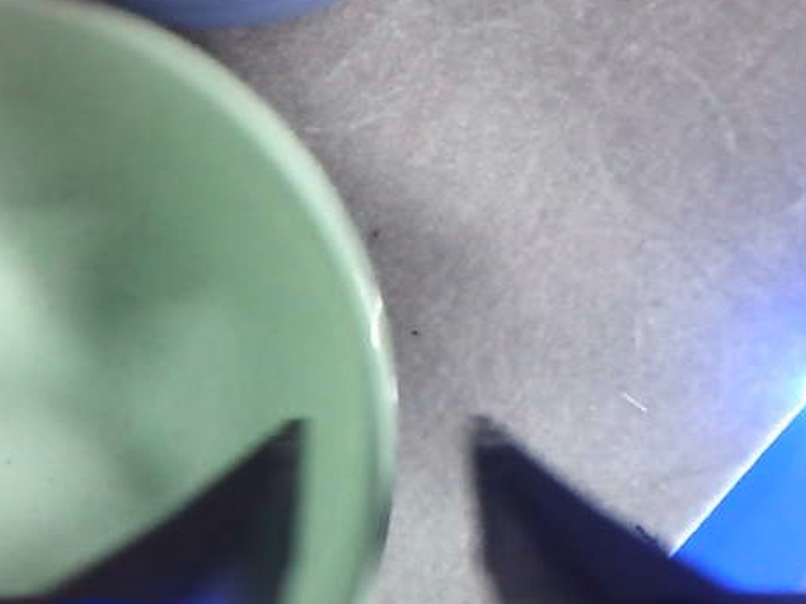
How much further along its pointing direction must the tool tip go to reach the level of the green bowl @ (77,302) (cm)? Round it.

7

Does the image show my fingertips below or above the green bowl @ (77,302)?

below

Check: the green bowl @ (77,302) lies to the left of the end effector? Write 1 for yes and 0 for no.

1

